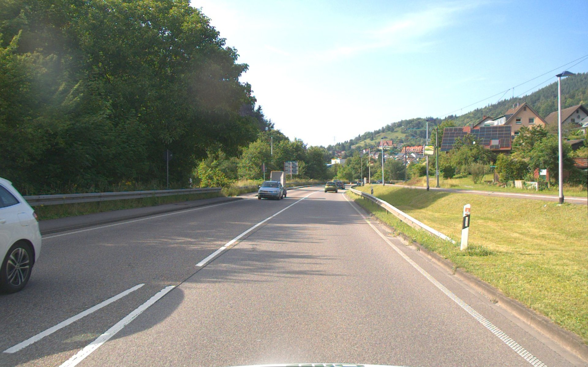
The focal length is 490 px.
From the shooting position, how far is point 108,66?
87.3 feet

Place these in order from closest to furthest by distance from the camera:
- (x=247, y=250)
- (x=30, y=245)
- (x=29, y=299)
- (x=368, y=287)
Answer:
1. (x=29, y=299)
2. (x=30, y=245)
3. (x=368, y=287)
4. (x=247, y=250)

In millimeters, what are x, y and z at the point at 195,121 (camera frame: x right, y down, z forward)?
(-6524, -3540, 31105)

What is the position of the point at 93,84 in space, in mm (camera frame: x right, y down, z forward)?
(-10693, -4761, 25802)

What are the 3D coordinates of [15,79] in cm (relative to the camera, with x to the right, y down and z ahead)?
(-880, -299, 1535)

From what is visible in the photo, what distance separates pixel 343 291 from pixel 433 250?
429 cm

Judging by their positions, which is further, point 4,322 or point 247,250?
point 247,250

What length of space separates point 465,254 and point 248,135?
25411 mm

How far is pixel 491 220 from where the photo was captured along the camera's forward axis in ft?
63.6

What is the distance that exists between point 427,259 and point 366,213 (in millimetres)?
14837

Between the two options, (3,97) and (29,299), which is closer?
(29,299)

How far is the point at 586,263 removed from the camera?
29.2 ft

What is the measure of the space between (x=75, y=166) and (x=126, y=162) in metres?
4.13

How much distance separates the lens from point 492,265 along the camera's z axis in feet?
27.8

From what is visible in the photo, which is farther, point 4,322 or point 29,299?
point 29,299

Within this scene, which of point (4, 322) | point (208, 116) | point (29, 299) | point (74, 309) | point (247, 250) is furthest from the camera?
point (208, 116)

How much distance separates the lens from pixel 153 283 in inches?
288

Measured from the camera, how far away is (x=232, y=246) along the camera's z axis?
38.9 feet

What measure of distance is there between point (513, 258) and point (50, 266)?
800 centimetres

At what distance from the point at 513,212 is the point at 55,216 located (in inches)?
672

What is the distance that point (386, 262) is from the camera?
9787mm

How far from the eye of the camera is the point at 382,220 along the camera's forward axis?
775 inches

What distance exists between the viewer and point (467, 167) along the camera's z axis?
70.8 metres
